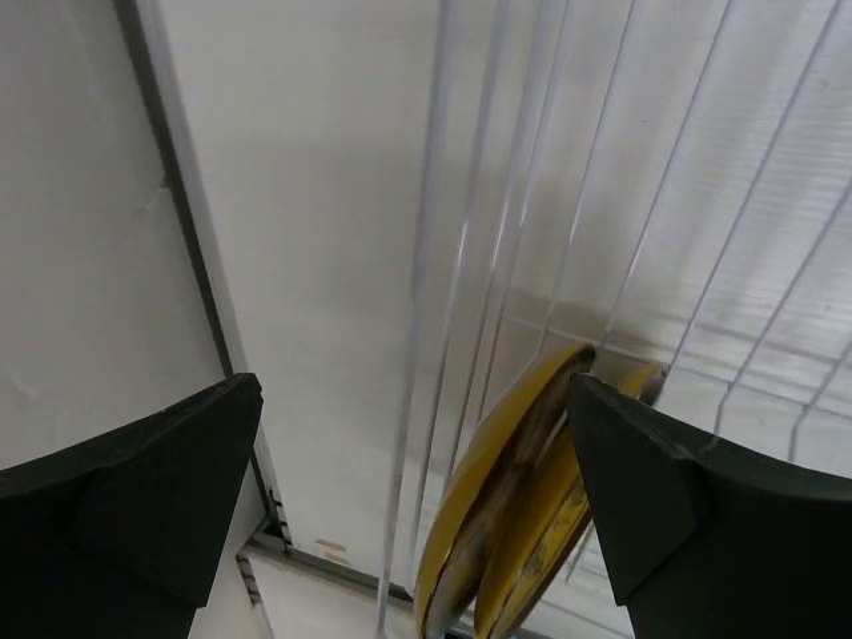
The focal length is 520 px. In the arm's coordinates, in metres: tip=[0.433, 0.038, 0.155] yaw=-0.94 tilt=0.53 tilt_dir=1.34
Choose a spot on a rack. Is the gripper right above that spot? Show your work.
Rack: at (750, 152)
Going straight down, the gripper lands at: (515, 236)
Offset right in the picture ≈ 0.094 m
Offset up in the picture ≈ 0.047 m
Picture right, in the arm's axes = (cos(yaw), sin(yaw)) = (cos(-0.94), sin(-0.94)) = (0.590, -0.808)
Picture up, in the arm's axes = (-sin(yaw), cos(yaw)) = (0.808, 0.590)
Move = offset right · picture right + offset up · picture up = 0.094 · (0.590, -0.808) + 0.047 · (0.808, 0.590) = (0.093, -0.048) m
Goal = tip + move = (0.433, 0.038) + (0.093, -0.048) = (0.526, -0.010) m
Length of the move = √(0.093² + (-0.048)²) = 0.105 m
Lined up (within 0.02 m)? 0.105 ≥ 0.02, so no
